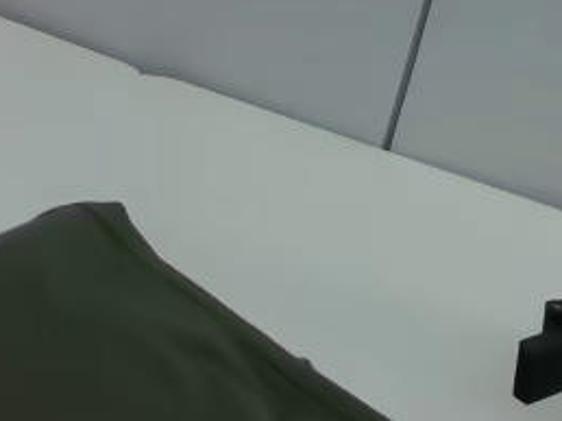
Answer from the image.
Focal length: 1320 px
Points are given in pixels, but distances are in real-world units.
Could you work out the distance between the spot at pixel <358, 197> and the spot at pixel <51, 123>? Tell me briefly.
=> approx 17.9 centimeters
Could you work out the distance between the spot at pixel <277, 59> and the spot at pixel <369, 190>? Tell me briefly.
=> approx 15.6 centimeters
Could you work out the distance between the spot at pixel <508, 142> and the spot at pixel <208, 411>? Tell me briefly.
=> approx 44.6 centimeters
